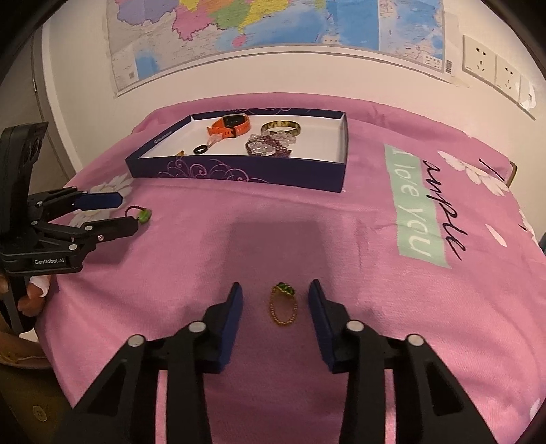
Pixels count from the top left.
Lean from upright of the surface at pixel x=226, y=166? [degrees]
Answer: about 2°
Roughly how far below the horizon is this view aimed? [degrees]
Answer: about 44°
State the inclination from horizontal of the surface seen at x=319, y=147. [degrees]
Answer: about 2°
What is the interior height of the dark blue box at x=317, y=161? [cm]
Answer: about 2.8cm
